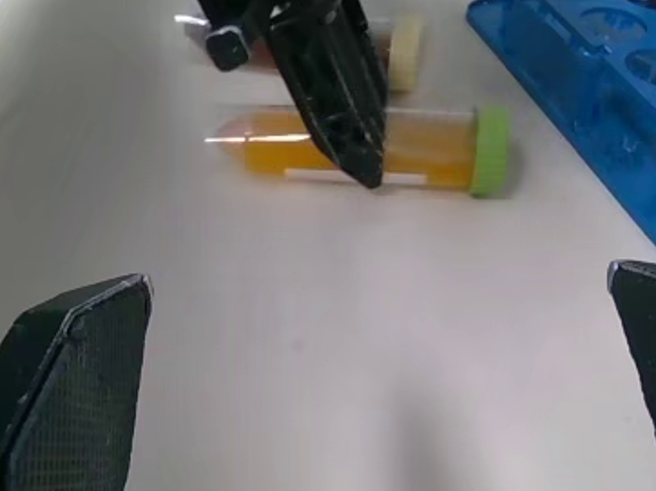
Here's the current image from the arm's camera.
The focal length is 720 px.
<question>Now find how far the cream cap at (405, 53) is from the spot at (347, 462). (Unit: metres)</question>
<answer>0.200 m</answer>
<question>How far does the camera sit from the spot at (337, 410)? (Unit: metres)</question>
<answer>0.213 m</answer>
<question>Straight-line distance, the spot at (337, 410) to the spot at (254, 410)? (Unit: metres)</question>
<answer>0.025 m</answer>
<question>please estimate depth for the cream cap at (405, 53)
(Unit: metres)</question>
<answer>0.331 m</answer>
